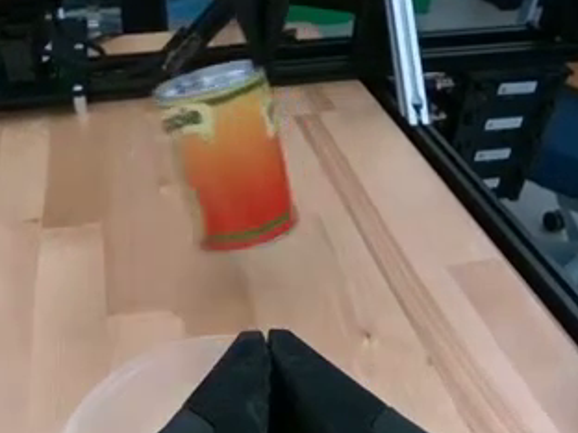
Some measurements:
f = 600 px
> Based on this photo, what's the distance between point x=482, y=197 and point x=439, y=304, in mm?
131 millimetres.
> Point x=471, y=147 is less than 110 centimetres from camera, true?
Yep.
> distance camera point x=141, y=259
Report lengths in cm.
41.6 centimetres.
